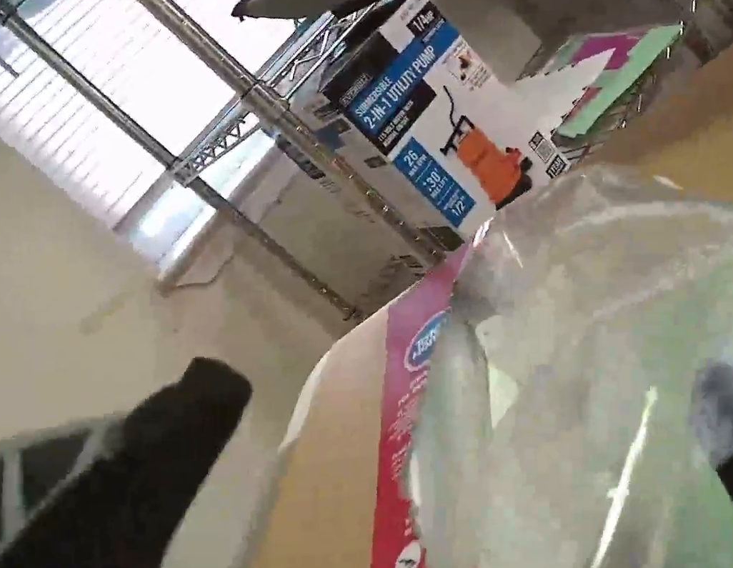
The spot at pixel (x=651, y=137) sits 462mm from the camera.
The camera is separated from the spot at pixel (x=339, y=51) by 855mm.
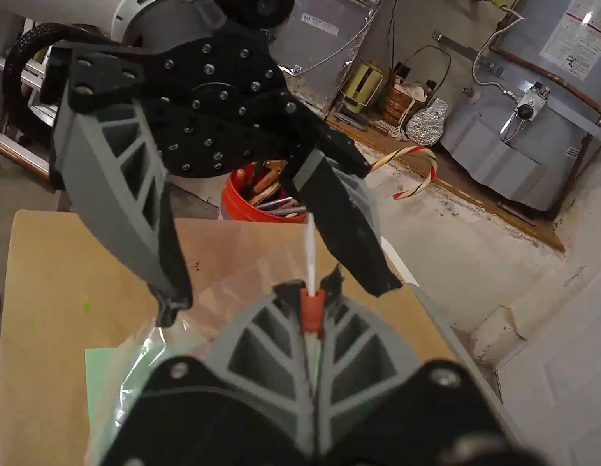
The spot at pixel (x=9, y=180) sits 1343mm from the camera.
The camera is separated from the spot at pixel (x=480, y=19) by 1643mm.
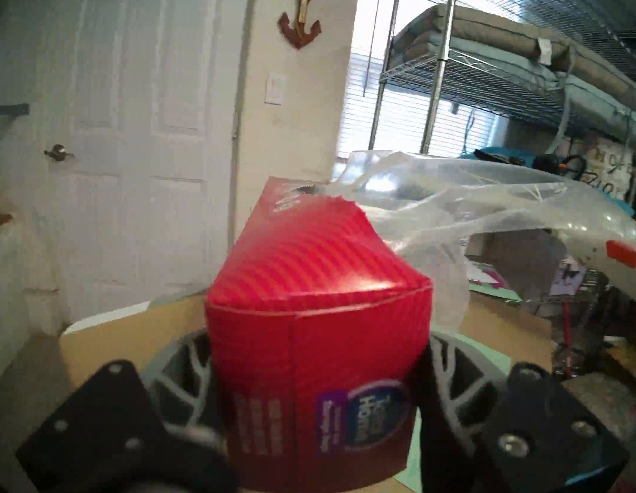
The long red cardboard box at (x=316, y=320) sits 73mm from the camera.
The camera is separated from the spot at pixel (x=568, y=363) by 1416mm.
